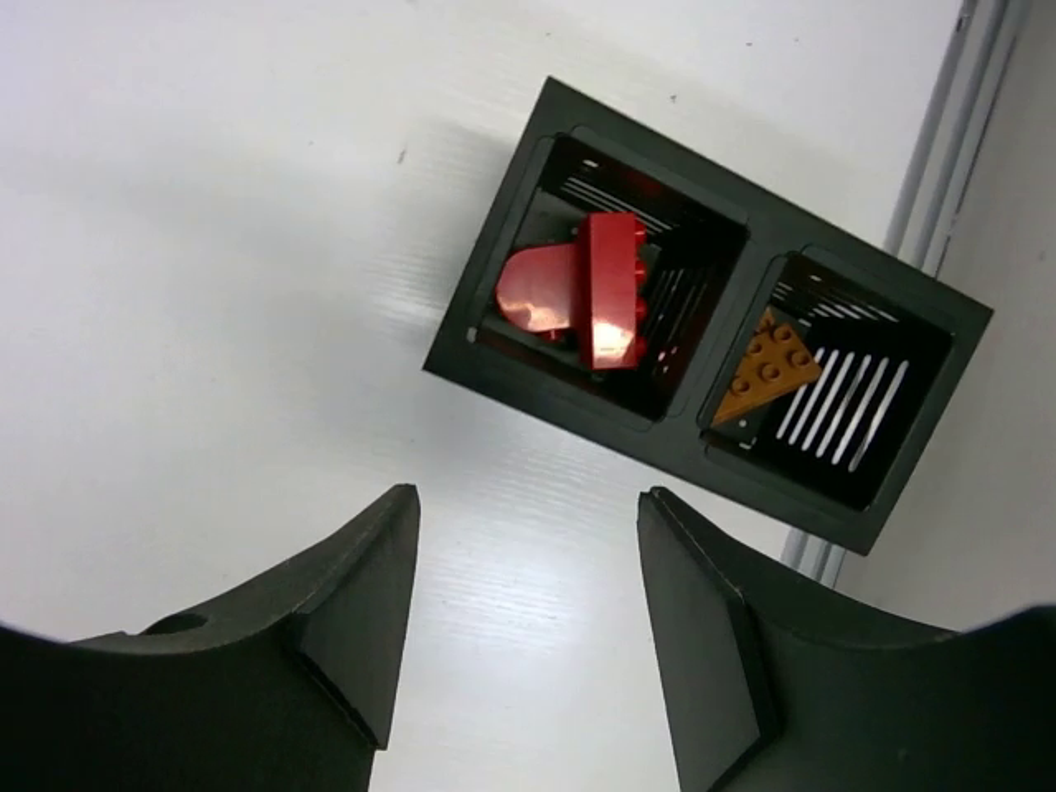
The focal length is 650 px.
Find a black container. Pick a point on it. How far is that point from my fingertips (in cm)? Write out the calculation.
Where the fingertips would meet: pixel (527, 498), depth ≈ 14.9 cm
Black container: pixel (822, 457), depth ≈ 29.0 cm
Ahead = object depth − fingertip depth = 29.0 − 14.9 = 14.1 cm
Right of the fingertips ≈ 13.0 cm
Down from the fingertips ≈ 0.3 cm
Distance = √(ahead² + right² + down²) = √(14.1² + 13.0² + 0.3²) = 19.2 cm
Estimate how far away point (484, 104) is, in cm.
33.2
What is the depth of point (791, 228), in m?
0.229
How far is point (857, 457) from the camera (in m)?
0.269
